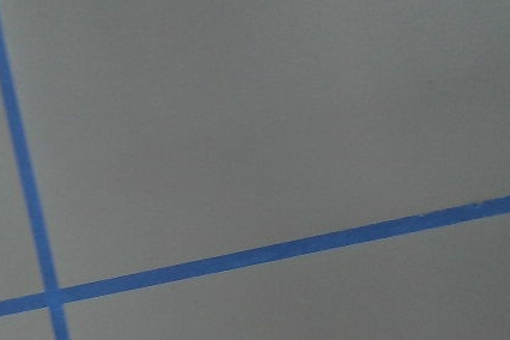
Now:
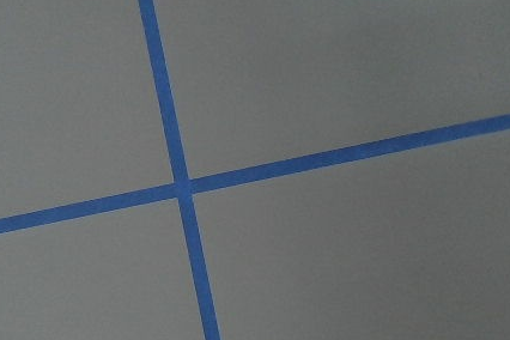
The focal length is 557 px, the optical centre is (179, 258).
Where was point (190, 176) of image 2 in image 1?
[62, 286]
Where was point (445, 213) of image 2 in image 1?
[326, 326]
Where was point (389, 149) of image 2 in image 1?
[265, 257]
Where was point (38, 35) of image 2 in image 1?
out of view
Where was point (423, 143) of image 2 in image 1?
[301, 250]
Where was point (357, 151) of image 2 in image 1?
[231, 259]
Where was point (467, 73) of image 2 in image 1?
[348, 176]
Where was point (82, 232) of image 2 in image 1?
out of view
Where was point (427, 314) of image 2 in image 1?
out of view
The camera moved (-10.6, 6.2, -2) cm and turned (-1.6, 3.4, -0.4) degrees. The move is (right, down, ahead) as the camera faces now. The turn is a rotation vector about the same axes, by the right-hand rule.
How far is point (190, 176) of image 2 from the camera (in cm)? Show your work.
In image 1: (62, 286)
Lens distortion: small
Without the rotation = (62, 286) rotated by (1.6, -3.4, 0.4) degrees = (27, 270)
Shift in x = 27 - 190 = -163 px
Pixels from centre = 27 - 179 = -152 px
Depth = (focal length * move right - pixels from centre * move ahead) / shift = (557 * (-10.6) - (-152) * (-2)) / (-163) = (-5904.2 - 304) / (-163) = -6208.2 / (-163) = 38.1 cm
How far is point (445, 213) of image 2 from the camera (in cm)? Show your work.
In image 1: (326, 326)
Lens distortion: small
Without the rotation = (326, 326) rotated by (1.6, -3.4, 0.4) degrees = (290, 310)
Shift in x = 290 - 445 = -155 px
Pixels from centre = 290 - 179 = 111 px
Depth = (focal length * move right - pixels from centre * move ahead) / shift = (557 * (-10.6) - 111 * (-2)) / (-155) = (-5904.2 - (-222)) / (-155) = -5682.2 / (-155) = 36.7 cm
